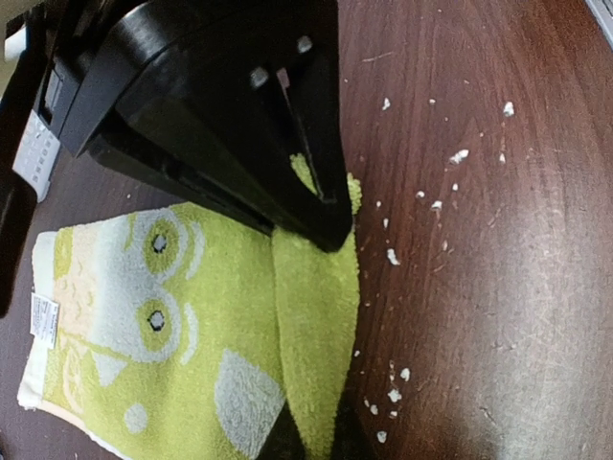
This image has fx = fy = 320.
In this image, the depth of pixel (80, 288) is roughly 160 millimetres.
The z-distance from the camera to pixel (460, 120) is 115 millimetres.
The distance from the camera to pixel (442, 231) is 106 millimetres.
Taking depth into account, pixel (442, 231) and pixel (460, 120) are 48 millimetres apart.
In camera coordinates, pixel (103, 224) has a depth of 164 millimetres.
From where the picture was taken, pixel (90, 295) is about 154 millimetres away.
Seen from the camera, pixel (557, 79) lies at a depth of 102 millimetres.
